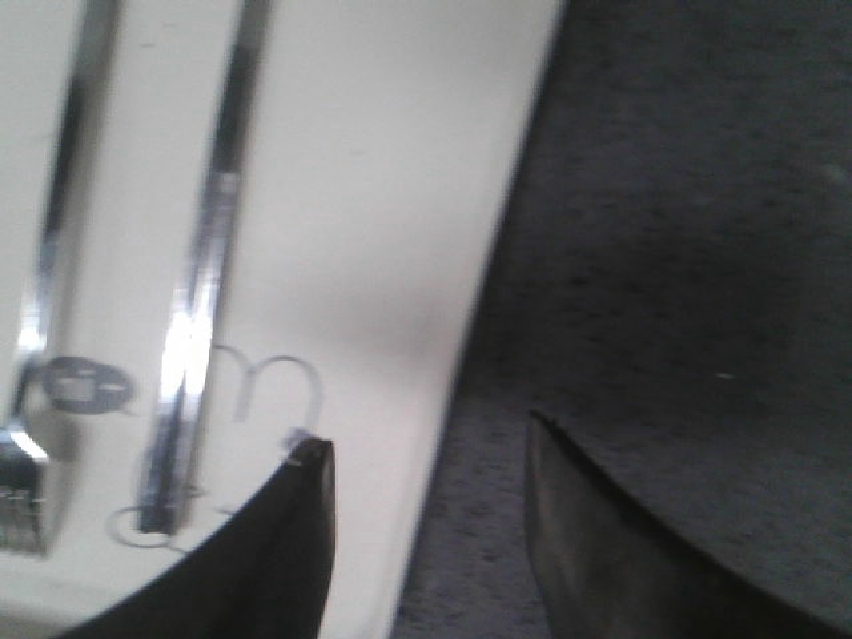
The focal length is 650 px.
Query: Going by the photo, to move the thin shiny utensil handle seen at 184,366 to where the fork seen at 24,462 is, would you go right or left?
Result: left
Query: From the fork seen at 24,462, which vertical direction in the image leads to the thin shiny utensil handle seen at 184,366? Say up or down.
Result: up
